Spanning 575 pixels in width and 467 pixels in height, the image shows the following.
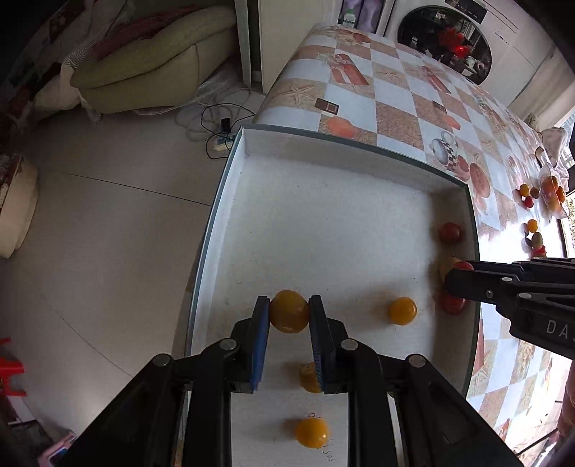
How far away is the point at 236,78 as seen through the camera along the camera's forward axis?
3.209 ft

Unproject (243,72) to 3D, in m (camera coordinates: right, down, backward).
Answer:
(-0.237, -0.894, -0.875)

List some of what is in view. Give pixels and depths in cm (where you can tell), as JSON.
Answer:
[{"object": "sofa", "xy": [151, 68]}, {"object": "white shallow box", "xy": [323, 151], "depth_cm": 16.4}, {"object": "floor", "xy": [107, 215], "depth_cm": 75.5}, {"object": "yellow tomato", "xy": [289, 310], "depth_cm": 11.2}]

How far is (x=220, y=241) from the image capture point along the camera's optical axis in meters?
0.153

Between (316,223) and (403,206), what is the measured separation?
0.274ft

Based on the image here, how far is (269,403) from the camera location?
12.8cm

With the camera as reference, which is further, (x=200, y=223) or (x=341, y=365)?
(x=200, y=223)

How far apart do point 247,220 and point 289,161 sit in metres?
0.063

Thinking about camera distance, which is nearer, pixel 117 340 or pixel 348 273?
pixel 348 273

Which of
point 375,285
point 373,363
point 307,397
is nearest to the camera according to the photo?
point 373,363

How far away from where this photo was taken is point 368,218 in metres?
0.170

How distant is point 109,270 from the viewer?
0.696 metres

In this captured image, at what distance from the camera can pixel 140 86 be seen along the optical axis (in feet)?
2.083

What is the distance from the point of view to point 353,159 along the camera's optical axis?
0.168 metres

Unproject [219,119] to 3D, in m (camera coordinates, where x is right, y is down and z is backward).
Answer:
(-0.332, -0.594, -0.892)

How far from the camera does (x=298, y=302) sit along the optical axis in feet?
0.378

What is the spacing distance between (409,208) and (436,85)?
313 mm

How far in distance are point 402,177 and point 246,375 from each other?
19.1 centimetres
